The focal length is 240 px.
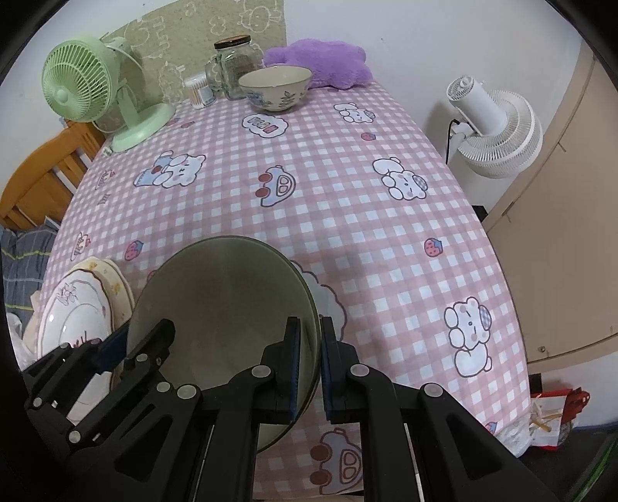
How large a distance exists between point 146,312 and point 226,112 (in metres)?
0.403

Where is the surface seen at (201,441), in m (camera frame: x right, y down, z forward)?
(-0.035, 0.058, 0.057)

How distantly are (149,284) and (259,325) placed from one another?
3.26 inches

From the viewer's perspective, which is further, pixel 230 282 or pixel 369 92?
pixel 369 92

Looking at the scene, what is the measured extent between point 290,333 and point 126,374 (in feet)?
0.295

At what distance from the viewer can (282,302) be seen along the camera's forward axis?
0.143 m

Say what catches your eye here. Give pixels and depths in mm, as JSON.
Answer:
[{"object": "bowl", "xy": [228, 309], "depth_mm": 163}]

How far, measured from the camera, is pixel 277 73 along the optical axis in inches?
13.01

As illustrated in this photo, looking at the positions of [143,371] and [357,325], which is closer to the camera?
[143,371]

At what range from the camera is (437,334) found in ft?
0.622

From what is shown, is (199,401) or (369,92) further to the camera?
(369,92)

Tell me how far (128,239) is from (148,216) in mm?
41

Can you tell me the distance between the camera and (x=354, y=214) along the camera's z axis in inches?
9.80

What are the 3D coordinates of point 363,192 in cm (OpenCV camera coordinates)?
(6.5, -8.4, 26.3)

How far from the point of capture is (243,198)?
0.864ft

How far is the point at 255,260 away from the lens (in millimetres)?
147

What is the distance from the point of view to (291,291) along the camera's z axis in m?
0.134

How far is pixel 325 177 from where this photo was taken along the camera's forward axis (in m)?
0.274
